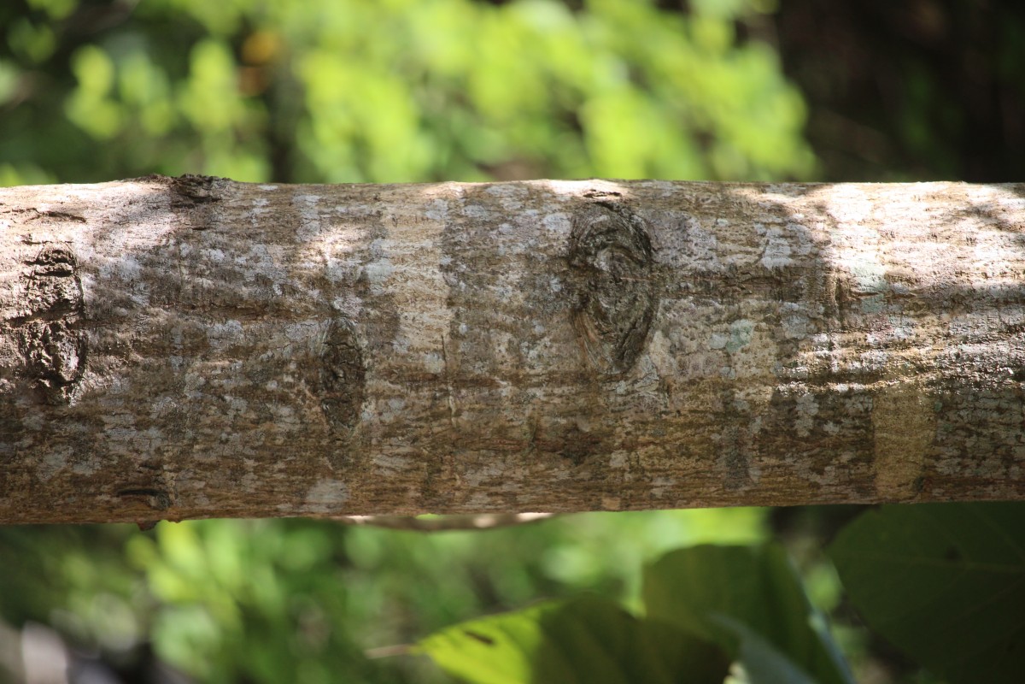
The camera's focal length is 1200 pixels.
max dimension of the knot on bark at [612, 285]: 5.2 cm
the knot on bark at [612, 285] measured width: 2.3 cm
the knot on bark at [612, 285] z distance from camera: 36.6 cm
